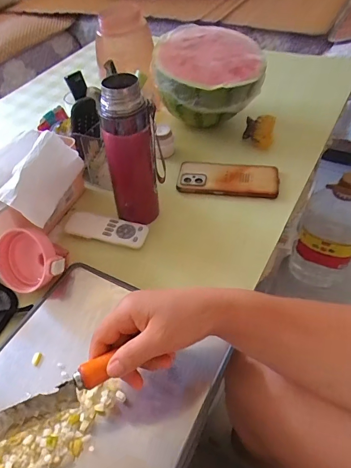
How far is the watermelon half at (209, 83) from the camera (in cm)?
66.8
